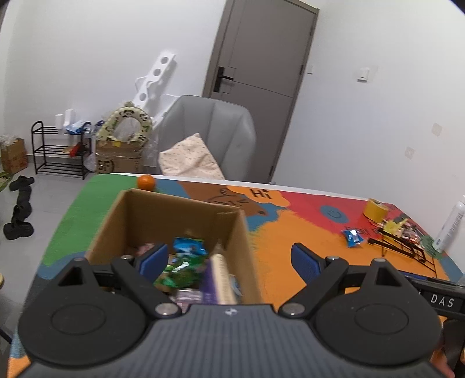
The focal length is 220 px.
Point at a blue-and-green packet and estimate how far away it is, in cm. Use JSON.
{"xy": [188, 247], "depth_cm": 28.0}
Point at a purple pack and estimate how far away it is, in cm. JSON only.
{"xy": [216, 275], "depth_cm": 21.6}
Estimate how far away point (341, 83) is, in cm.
128.3
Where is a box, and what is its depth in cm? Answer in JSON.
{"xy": [178, 220], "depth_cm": 27.8}
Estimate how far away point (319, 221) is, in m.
0.509
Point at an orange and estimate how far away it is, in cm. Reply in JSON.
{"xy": [146, 182], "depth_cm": 43.3}
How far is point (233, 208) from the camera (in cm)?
27.9
